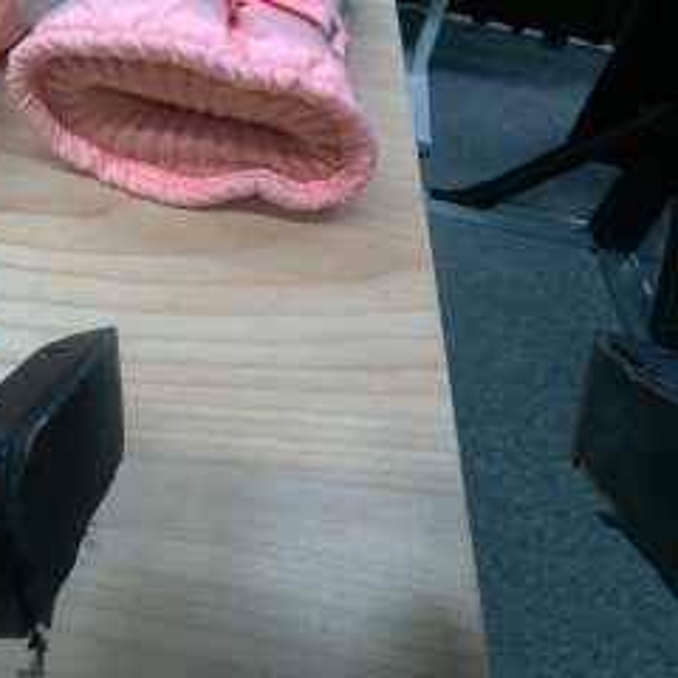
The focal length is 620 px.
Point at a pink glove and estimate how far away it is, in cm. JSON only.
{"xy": [185, 94], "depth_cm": 16.0}
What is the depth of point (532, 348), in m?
1.030
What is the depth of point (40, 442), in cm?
7.0
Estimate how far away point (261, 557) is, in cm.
11.8
